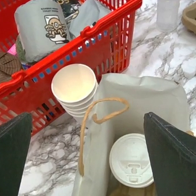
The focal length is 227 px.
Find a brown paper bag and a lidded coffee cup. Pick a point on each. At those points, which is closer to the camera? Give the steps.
Brown paper bag: at (141, 98), depth ≈ 34.1 cm
Lidded coffee cup: at (131, 159), depth ≈ 38.1 cm
Compare the depths: 34.1 < 38.1
Closer: brown paper bag
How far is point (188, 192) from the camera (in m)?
0.078
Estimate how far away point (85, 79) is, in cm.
44.1
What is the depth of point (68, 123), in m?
0.597
